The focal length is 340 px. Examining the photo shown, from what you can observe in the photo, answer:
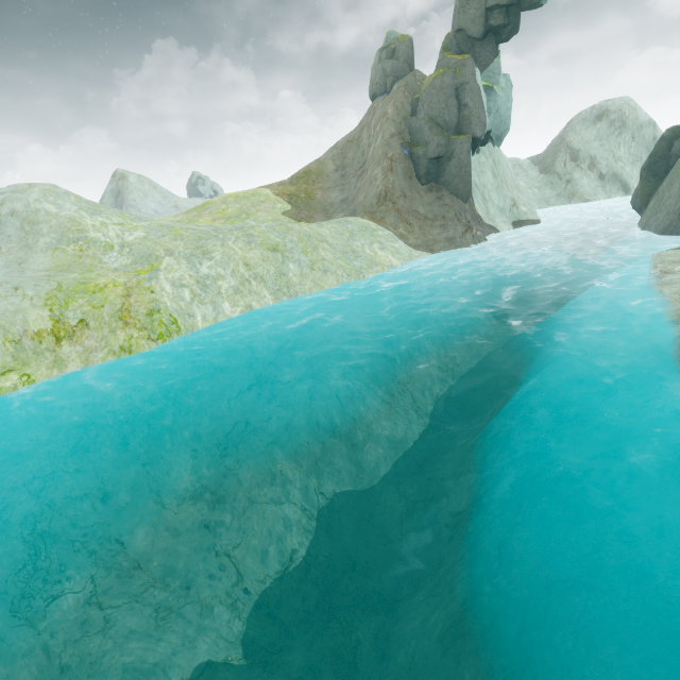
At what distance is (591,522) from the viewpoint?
6.69 metres

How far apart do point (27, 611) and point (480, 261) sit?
30037mm

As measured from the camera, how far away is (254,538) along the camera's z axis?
12.0 metres

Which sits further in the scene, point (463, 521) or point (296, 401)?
point (296, 401)

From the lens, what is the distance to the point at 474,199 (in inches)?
1253

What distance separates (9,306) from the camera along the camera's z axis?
13609 millimetres

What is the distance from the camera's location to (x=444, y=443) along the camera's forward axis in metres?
15.1

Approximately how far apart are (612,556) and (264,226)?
2175 centimetres

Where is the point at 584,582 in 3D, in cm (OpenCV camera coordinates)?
(438, 434, 607)

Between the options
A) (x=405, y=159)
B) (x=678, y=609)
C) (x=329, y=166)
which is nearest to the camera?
(x=678, y=609)

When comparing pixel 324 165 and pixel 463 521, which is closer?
pixel 463 521

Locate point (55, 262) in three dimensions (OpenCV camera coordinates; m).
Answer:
(-14.18, -3.84, 16.97)

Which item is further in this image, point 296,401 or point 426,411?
point 426,411

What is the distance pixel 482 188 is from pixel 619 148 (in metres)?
33.7

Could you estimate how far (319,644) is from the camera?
426 inches

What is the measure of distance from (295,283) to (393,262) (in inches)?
300

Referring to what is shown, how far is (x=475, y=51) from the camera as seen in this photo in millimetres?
30094

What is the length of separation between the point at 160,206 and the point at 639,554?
7080 centimetres

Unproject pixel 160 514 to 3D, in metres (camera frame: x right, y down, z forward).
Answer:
(-6.10, 5.96, 11.59)

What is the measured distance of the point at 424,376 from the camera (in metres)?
19.2

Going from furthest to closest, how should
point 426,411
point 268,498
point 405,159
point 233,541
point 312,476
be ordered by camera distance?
1. point 405,159
2. point 426,411
3. point 312,476
4. point 268,498
5. point 233,541

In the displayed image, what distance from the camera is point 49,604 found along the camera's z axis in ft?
29.5

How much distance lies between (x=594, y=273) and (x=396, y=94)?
23.3 m
